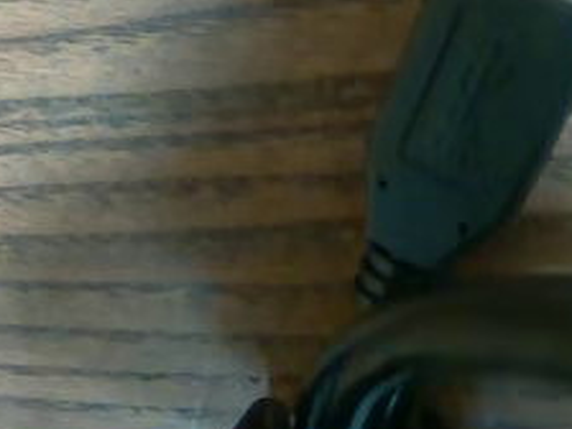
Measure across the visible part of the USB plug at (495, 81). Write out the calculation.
Real size ≈ 1.6 cm
Edge pixels: (409, 46), (567, 111)
Size in pixels = √((567 − 409)² + (111 − 46)²) = 171 px
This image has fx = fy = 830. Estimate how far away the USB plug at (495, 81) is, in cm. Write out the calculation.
Depth = focal length × real size / size in pixels = 830 × 1.6 / 171 = 7.8 cm
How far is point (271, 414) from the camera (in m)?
0.088
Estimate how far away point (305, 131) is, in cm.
8.8
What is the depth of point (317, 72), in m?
0.086
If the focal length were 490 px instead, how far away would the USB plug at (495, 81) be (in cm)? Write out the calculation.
Depth = focal length × real size / size in pixels = 490 × 1.6 / 171 = 4.6 cm
